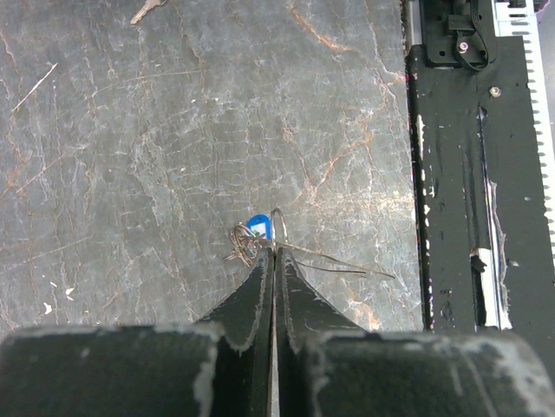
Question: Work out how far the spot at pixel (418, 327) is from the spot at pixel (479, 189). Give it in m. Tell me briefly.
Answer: Straight line: 0.141m.

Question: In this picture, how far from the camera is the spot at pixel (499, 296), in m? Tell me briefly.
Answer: Depth: 0.335m.

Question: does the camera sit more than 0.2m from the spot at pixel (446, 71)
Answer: Yes.

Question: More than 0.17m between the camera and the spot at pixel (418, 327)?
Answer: Yes.

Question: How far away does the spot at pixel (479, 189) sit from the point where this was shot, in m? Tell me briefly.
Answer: Roughly 0.354m.

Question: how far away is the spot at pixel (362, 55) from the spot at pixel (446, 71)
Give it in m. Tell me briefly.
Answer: Just about 0.085m.

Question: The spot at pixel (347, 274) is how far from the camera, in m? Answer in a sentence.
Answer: It's roughly 0.347m from the lens.

